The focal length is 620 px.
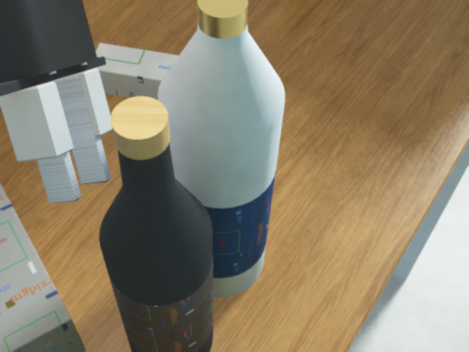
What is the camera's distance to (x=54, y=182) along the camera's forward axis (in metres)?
0.39

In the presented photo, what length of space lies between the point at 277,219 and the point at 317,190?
5.9 centimetres

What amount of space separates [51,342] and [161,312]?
132 millimetres

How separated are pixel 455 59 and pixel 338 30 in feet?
0.51

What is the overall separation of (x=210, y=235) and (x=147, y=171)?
91 millimetres

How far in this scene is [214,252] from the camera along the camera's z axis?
0.52 m

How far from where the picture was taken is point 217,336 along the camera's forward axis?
0.57m

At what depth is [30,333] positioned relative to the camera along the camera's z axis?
0.49 m

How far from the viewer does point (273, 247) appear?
0.63 metres

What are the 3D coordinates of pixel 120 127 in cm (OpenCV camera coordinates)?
(-5.9, -2.5, 32.2)

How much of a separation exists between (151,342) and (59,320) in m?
0.08

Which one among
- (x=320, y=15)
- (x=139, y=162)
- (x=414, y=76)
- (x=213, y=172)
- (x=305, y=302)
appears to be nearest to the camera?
(x=139, y=162)

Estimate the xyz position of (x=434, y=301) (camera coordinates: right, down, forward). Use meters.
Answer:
(0.469, 0.295, 1.461)

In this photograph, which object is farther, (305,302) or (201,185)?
(305,302)

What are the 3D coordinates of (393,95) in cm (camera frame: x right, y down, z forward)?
(19.4, -9.7, 75.6)

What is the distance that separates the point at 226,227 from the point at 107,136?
0.27 metres

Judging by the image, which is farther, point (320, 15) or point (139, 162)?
point (320, 15)

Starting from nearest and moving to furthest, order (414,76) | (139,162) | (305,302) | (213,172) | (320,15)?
1. (139,162)
2. (213,172)
3. (305,302)
4. (414,76)
5. (320,15)

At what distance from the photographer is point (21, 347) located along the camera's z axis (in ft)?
1.61

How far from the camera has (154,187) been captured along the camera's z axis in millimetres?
353

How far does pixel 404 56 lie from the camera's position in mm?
797

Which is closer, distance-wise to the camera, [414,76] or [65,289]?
[65,289]

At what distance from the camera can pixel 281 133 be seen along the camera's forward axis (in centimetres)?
71.6
